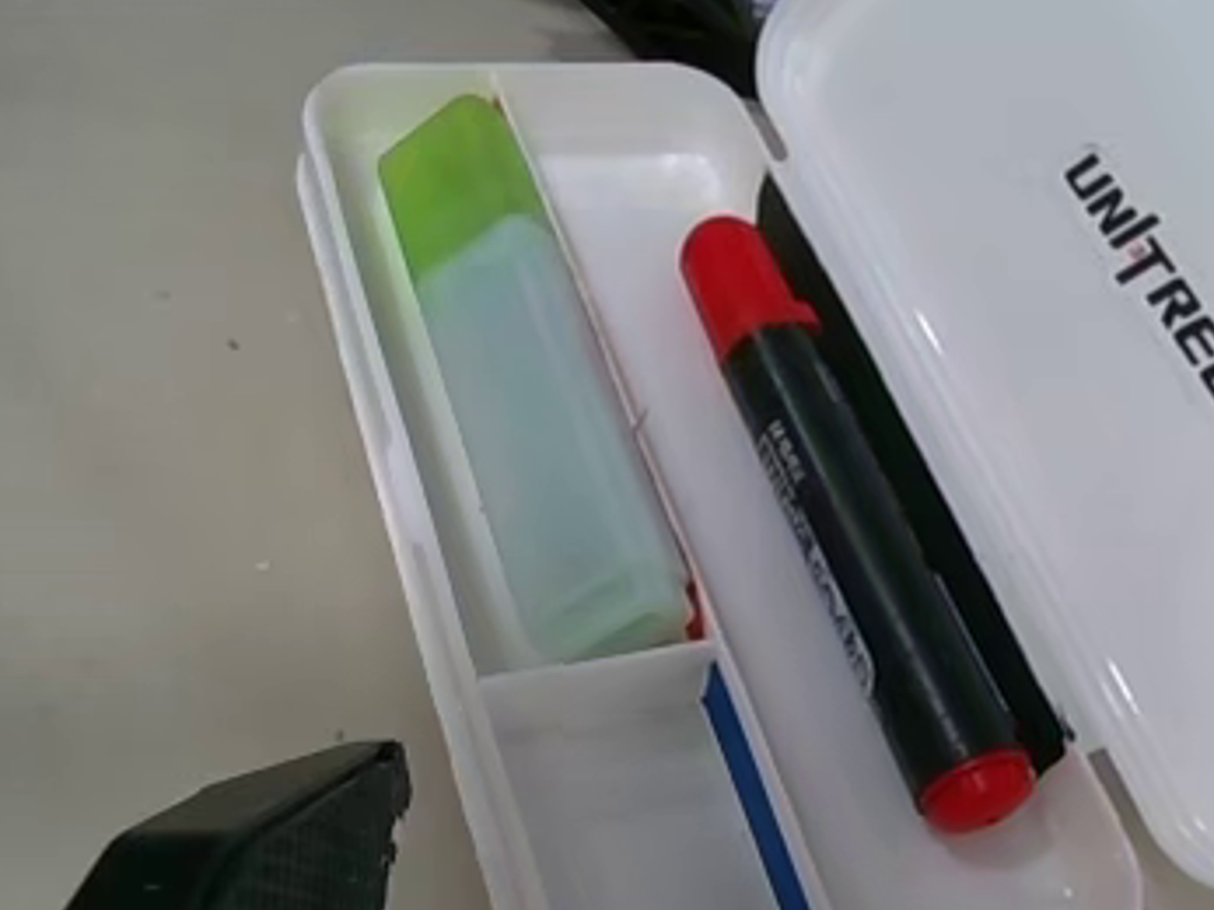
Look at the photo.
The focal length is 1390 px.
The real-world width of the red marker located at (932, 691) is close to 16 mm.
